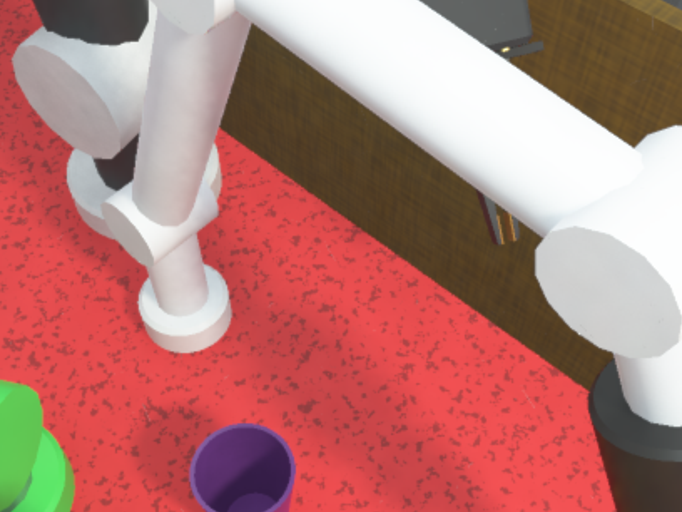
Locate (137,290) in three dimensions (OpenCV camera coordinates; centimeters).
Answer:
(-17.8, 3.0, 75.5)

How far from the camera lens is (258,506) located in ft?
2.08

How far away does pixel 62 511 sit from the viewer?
61.7 centimetres

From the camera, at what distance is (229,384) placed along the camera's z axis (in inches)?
27.54

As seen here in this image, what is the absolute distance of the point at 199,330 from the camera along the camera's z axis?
0.69 m

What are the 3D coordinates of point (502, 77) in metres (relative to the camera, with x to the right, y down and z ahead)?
(0.057, -0.063, 0.314)

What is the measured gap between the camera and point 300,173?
1148 mm

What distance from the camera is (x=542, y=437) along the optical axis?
0.67 meters

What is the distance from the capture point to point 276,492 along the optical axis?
62.3 centimetres

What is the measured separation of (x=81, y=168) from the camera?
31.20 inches

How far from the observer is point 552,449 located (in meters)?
0.67
